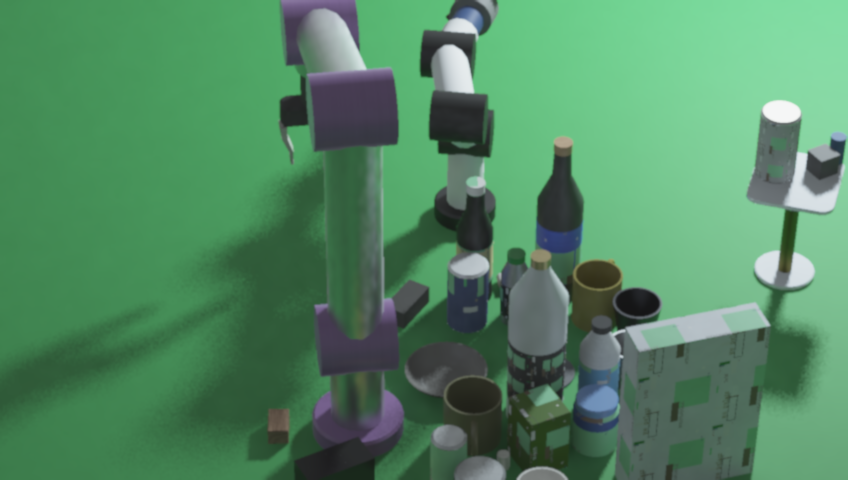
The mug at column 595, row 292 is how far from the camera (feet)? Tell me briefly.
Maybe 12.1 ft.
Point column 686, row 69 nearer to the lens than the bottle at column 537, row 330? True or false?
false
Is the separation between the can at column 467, row 292 and the camera under 30 ft? True or false?
true
distance the bottle at column 537, row 330 and the can at column 467, row 292
(in feet) Tell me briefly.
Somewhere around 0.9 ft.
Guess how far point column 618, row 473 is from the lens. (in feet) Tell me briefly.
Roughly 11.3 ft.
the depth at point column 427, row 249 (feet)? Tell me briefly.
Maybe 12.8 ft.
